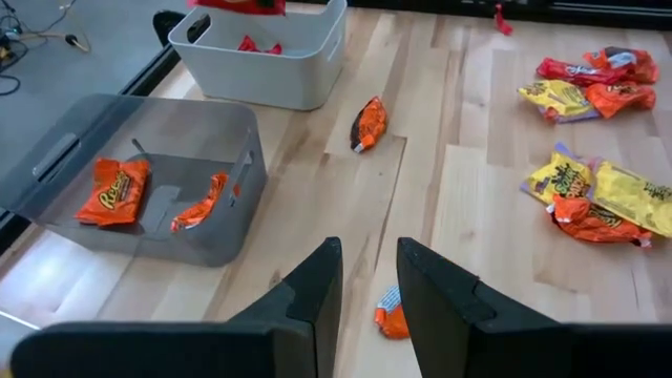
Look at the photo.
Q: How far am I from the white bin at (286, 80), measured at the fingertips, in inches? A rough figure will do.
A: 13
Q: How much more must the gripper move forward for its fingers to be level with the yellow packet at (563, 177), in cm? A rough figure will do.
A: 22
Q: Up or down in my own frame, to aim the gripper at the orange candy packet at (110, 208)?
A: down
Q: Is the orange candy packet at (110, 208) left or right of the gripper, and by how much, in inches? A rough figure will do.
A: left by 9
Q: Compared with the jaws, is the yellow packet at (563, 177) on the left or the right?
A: right
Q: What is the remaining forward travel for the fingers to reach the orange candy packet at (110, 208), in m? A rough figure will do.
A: 0.21
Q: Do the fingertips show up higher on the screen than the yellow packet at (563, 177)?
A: no
